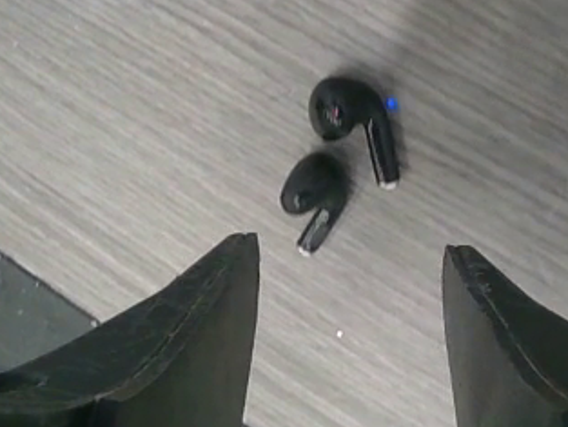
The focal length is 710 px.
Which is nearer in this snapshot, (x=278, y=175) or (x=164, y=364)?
(x=164, y=364)

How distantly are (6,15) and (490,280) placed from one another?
0.568ft

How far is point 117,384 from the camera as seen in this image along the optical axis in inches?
3.05

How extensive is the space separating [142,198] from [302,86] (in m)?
0.07

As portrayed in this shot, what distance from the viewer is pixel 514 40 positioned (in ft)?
0.50

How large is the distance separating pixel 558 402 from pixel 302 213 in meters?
0.12

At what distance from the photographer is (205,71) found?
195mm

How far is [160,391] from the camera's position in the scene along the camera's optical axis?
8.2 centimetres

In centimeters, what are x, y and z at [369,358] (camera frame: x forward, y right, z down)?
(21.0, 2.5, 4.3)

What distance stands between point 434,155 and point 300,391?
0.10 meters

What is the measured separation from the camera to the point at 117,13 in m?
0.20

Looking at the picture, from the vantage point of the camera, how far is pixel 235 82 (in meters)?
0.19

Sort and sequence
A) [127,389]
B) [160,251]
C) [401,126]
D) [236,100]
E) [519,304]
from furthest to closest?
[160,251] → [236,100] → [401,126] → [519,304] → [127,389]

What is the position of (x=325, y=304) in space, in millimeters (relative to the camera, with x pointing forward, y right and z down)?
(209, 13, 26)

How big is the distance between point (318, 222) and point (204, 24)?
0.06 m

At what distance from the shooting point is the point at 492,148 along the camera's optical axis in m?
0.17

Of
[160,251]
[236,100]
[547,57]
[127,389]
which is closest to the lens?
[127,389]

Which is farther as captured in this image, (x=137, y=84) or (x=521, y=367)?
(x=137, y=84)

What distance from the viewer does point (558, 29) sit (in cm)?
14.7

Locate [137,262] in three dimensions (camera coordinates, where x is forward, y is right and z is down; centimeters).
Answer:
(23.9, -4.7, 1.6)

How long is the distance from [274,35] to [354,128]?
0.102 feet

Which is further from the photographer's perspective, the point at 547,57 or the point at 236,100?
the point at 236,100

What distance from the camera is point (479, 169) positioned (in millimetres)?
169
